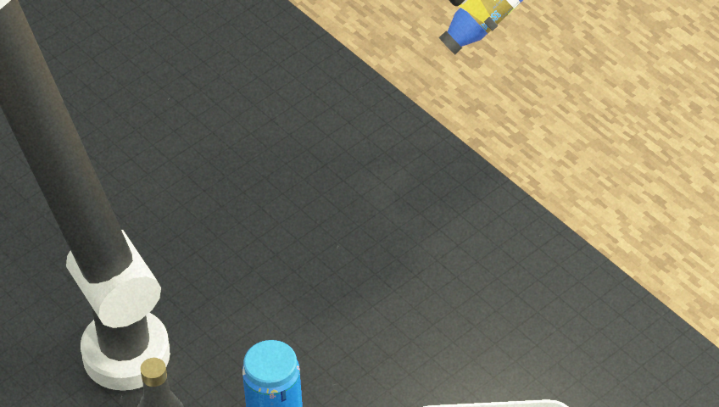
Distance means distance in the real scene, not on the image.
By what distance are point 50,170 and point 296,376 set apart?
16.22 inches

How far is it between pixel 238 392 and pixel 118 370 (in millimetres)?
156

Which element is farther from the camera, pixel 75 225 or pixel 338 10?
pixel 338 10

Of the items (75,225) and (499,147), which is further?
(499,147)

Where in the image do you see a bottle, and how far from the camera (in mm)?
[474, 26], 3003 mm

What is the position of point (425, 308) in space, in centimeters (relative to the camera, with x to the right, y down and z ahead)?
(8.6, 13.7, 316.5)

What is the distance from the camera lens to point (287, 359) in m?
2.93

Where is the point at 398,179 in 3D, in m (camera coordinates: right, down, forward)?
(0.054, -0.033, 3.310)

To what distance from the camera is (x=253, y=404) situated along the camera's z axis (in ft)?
9.70

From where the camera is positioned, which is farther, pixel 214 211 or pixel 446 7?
pixel 446 7

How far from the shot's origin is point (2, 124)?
11.139ft

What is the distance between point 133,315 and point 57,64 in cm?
60.3

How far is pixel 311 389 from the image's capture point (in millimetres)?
3085

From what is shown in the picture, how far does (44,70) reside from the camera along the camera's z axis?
265.6 cm

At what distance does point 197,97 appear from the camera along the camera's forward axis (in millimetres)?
3419

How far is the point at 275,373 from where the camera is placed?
2921mm

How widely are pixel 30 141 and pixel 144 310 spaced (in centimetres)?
36.5

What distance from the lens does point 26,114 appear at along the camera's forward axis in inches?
105.27
